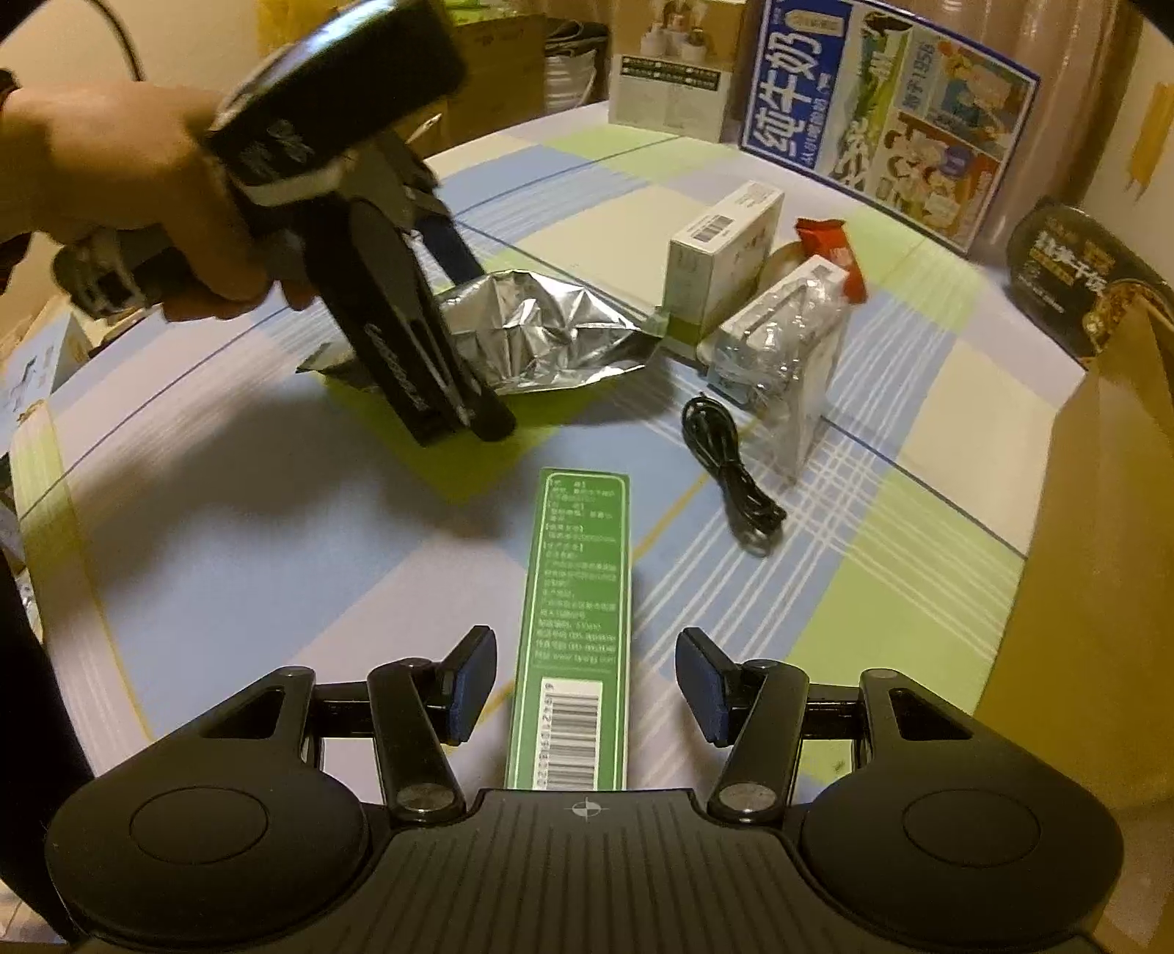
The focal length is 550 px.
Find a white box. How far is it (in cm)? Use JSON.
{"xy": [719, 253], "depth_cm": 24.4}
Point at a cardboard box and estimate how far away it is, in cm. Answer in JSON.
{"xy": [569, 730], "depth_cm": 11.0}
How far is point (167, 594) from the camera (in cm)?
20.4
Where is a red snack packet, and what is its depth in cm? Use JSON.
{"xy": [825, 240], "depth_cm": 31.4}
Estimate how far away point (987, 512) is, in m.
0.243
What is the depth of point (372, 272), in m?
0.155
